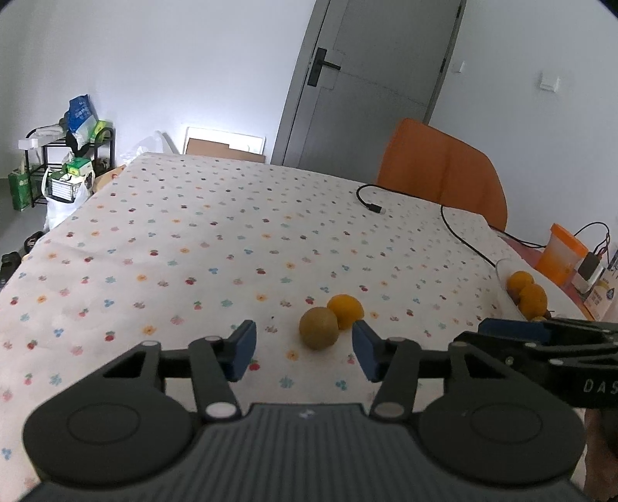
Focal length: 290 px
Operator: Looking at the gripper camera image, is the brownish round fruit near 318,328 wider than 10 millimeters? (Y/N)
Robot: Y
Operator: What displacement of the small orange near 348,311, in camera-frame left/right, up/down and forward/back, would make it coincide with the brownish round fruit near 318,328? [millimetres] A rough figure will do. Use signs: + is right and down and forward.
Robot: (-21, +7, -21)
